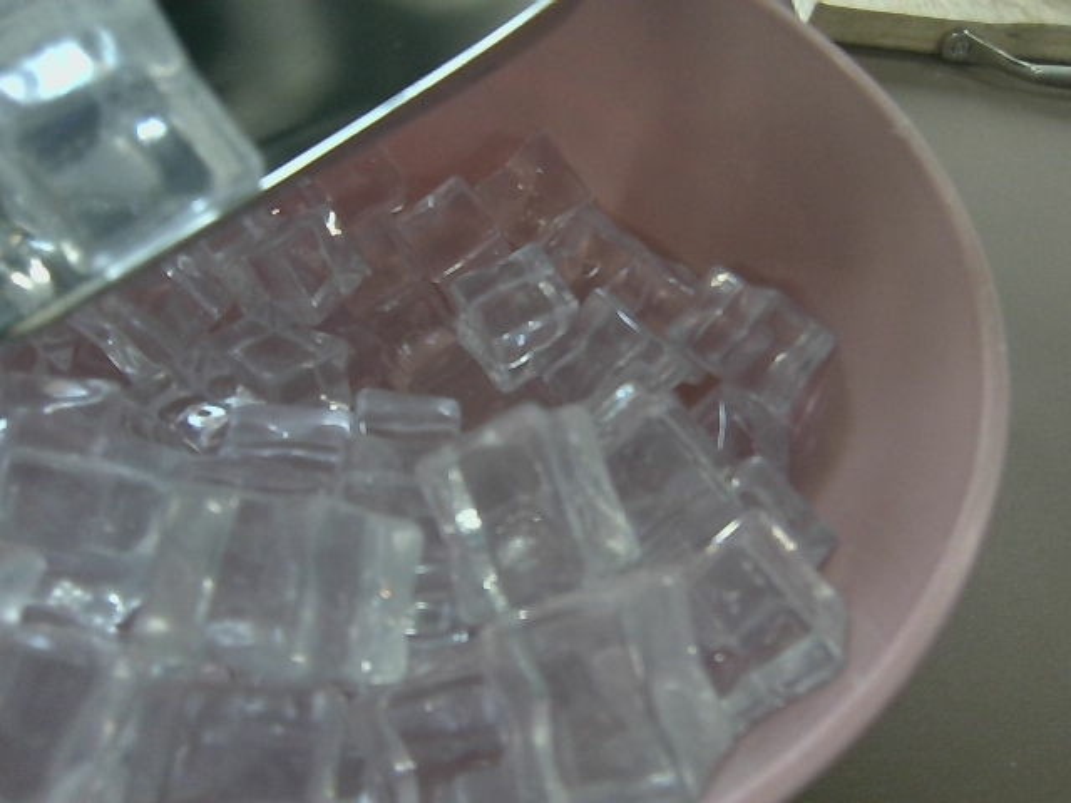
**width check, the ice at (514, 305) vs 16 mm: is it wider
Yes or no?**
Yes

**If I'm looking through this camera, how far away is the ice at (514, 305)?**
20.1 cm

